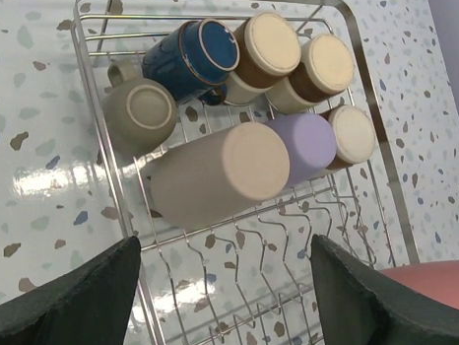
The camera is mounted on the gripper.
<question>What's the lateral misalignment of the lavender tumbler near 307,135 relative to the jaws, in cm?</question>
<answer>Right: 6.4 centimetres</answer>
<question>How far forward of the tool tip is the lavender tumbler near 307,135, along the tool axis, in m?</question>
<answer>0.179 metres</answer>
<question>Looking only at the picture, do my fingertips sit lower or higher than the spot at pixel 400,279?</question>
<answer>Higher</answer>
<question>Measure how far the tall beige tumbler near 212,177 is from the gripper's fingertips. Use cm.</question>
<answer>13.8 centimetres</answer>
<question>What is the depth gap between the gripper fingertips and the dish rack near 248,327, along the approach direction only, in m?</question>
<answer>0.085 metres</answer>
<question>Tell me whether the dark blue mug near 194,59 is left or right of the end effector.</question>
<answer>Left</answer>
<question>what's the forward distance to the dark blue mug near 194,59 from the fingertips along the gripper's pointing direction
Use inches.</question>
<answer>8.6 inches</answer>
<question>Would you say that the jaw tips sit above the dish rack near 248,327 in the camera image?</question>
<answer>Yes</answer>
